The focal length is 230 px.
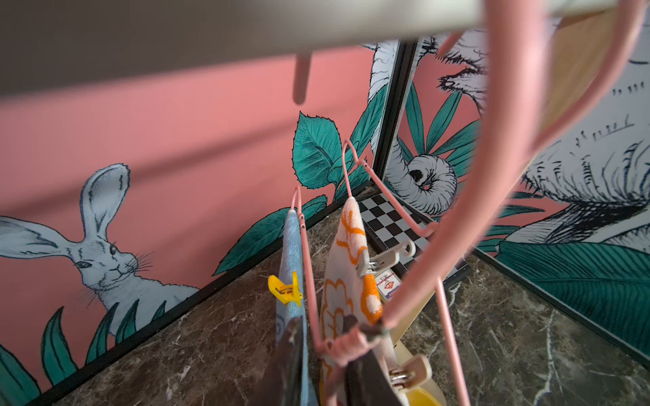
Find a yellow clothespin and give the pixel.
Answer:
(284,289)

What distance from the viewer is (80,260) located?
12.15 inches

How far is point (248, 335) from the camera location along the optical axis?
405 mm

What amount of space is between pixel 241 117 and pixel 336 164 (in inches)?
11.54

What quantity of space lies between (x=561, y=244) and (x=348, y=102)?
539 mm

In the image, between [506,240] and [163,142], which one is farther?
[506,240]

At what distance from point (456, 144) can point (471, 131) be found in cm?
4.5

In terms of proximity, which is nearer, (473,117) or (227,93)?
(227,93)

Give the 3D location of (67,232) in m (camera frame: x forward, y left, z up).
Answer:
(0.286, 0.317, -0.043)

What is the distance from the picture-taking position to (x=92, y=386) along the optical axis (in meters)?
0.346

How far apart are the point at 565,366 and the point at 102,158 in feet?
2.517

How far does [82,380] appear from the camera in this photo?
0.365 meters

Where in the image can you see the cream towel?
[346, 292]

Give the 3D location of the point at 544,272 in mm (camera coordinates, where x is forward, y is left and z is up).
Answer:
(521, -517, -163)

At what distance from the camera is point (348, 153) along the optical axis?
624 millimetres

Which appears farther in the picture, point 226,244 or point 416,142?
point 416,142

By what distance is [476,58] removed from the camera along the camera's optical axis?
486mm

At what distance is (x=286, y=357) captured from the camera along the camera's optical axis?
0.070m

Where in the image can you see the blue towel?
(292, 246)

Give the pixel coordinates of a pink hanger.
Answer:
[306,266]

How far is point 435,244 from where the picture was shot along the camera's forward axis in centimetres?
7.0
